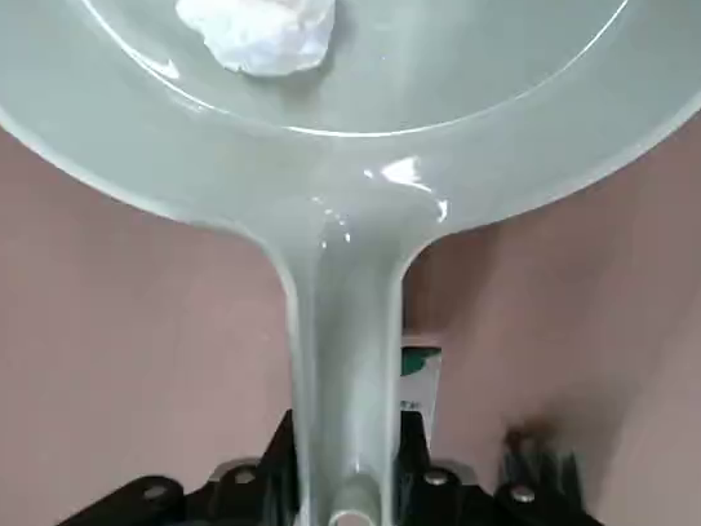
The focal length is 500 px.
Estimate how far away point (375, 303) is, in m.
0.136
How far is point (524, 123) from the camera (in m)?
0.154
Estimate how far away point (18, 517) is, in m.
0.271
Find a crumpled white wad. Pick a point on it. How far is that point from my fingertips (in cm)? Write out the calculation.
Where the fingertips would meet: at (355, 436), depth ≈ 15.6 cm
Crumpled white wad: at (261, 9), depth ≈ 15.8 cm
Ahead = object depth - fingertip depth = 15.8 - 15.6 = 0.2 cm
Right of the fingertips ≈ -3.0 cm
Down from the fingertips ≈ -13.4 cm
Total distance = sqrt(ahead^2 + right^2 + down^2) = sqrt(0.2^2 + (-3.0)^2 + (-13.4)^2) = 13.7 cm
